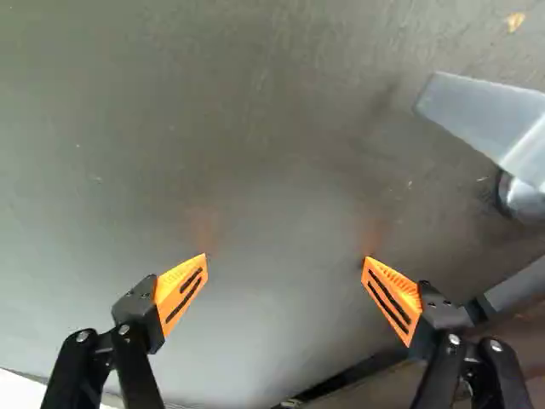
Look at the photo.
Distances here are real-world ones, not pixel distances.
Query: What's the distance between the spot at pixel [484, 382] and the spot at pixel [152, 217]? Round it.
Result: 22 centimeters
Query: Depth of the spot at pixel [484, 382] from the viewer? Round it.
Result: 8 centimeters
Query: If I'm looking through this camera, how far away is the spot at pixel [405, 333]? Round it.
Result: 12 centimeters
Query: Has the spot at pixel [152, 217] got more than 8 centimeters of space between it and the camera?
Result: Yes
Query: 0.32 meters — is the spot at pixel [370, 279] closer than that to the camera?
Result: Yes
